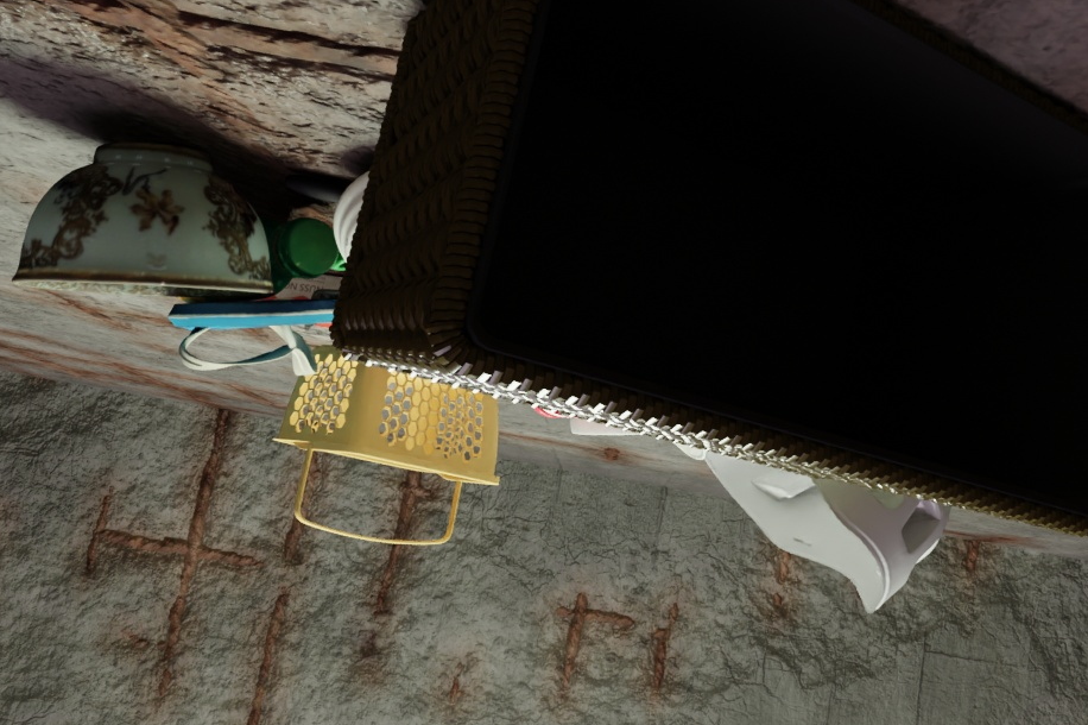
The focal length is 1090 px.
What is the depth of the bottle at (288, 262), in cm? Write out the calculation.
Opposite edges: (190, 299), (337, 246)
True span across the line of sight: about 12.5 cm
Span in pixels = sqrt((337 - 190)^2 + (299 - 246)^2) = 156 px
Distance from the camera = focal length * true span / span in pixels = 1090 * 12.5 / 156 = 87.3 cm
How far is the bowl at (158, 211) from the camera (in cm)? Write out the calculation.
Opposite edges: (23, 237), (270, 251)
True span across the line of sight: about 16.5 cm
Span in pixels = sqrt((270 - 23)^2 + (251 - 237)^2) = 247 px
Distance from the camera = focal length * true span / span in pixels = 1090 * 16.5 / 247 = 72.8 cm
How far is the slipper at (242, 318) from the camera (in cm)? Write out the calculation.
Opposite edges: (170, 321), (333, 313)
True span across the line of sight: about 12.9 cm
Span in pixels = sqrt((333 - 170)^2 + (321 - 313)^2) = 163 px
Distance from the camera = focal length * true span / span in pixels = 1090 * 12.9 / 163 = 86.3 cm
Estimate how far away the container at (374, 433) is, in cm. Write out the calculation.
Opposite edges: (274, 438), (498, 437)
True span across the line of sight: about 20.8 cm
Span in pixels = sqrt((498 - 274)^2 + (438 - 437)^2) = 224 px
Distance from the camera = focal length * true span / span in pixels = 1090 * 20.8 / 224 = 101.2 cm
